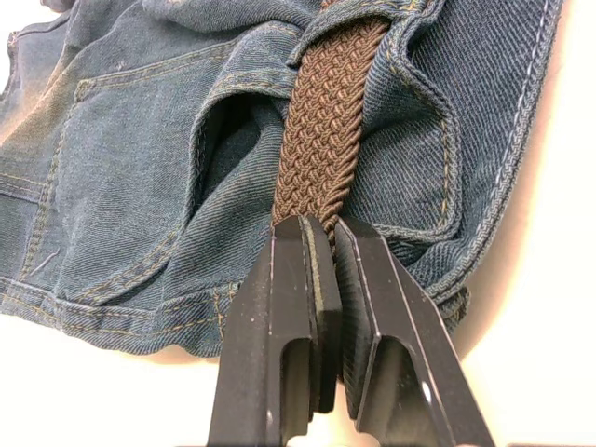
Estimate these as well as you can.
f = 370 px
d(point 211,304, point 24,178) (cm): 24
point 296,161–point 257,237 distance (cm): 3
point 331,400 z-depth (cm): 7
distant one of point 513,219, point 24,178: point 24,178
